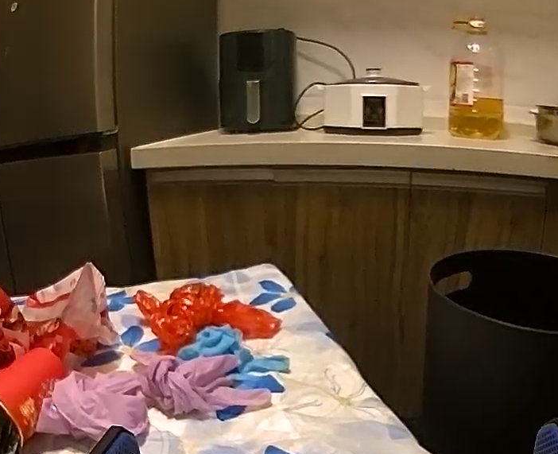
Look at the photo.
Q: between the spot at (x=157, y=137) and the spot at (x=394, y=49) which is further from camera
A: spot at (x=394, y=49)
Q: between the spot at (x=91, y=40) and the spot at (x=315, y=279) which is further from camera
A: spot at (x=315, y=279)
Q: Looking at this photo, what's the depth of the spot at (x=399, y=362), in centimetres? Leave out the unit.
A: 109.2
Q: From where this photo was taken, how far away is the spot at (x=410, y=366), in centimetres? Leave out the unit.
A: 108.7
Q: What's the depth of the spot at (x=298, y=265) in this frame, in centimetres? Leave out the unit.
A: 109.0
